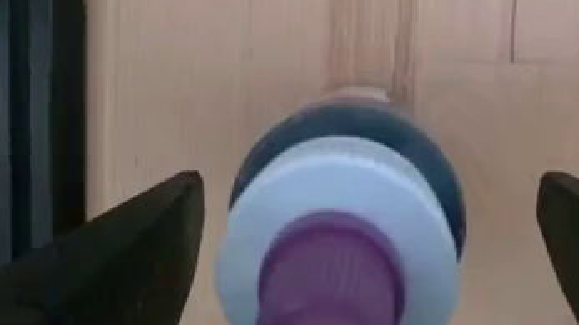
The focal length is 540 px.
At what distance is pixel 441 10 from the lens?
0.487 ft

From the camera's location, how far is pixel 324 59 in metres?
0.157

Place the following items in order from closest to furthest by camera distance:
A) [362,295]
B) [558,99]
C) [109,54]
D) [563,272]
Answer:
[362,295] < [563,272] < [558,99] < [109,54]

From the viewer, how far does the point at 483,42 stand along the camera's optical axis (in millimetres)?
148

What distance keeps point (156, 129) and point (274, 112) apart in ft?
0.122

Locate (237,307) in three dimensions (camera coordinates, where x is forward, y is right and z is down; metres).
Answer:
(0.086, -0.008, 0.022)

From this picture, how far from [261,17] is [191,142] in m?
0.043

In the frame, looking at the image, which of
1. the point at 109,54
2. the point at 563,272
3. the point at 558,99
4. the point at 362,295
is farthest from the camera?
the point at 109,54

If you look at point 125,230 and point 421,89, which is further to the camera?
point 421,89

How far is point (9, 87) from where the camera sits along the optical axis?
0.172 meters

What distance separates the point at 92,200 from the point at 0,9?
0.215 feet

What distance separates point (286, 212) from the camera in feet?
0.274

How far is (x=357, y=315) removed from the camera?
0.221 feet

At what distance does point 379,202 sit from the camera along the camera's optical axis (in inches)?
3.16

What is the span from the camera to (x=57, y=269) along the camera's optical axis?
0.225 ft

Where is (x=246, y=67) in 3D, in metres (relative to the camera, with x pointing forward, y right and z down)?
(0.161, -0.013, -0.029)

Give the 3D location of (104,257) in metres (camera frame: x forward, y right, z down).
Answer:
(0.072, -0.023, 0.012)

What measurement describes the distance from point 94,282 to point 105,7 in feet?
0.394

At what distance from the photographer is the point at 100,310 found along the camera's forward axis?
0.067 m

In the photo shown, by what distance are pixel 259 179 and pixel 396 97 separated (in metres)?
0.080

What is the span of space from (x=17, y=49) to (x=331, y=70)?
99 mm

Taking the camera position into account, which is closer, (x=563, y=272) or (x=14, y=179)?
(x=563, y=272)
